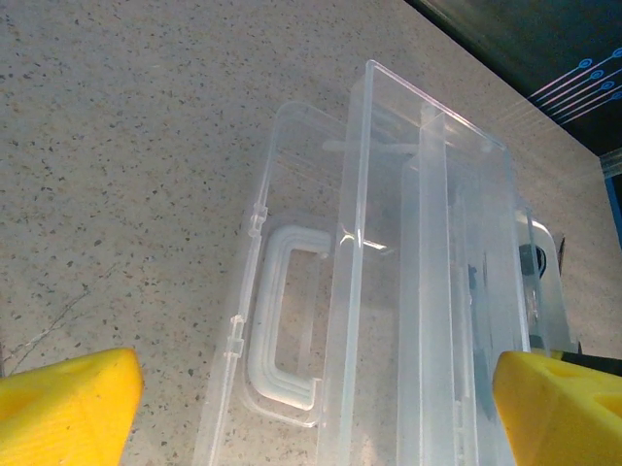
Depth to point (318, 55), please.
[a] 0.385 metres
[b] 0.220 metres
[a]

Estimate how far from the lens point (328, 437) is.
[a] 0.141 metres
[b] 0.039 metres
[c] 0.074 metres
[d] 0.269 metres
[a]

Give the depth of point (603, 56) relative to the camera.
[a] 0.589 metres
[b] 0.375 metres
[a]

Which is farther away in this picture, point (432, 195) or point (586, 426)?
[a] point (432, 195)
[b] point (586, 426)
[a]

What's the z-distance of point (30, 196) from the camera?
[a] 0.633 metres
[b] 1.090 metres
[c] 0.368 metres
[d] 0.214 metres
[d]

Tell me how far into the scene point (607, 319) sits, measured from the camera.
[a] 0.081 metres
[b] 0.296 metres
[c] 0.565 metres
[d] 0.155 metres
[c]

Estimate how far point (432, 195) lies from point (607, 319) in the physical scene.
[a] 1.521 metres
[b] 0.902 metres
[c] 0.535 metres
[c]

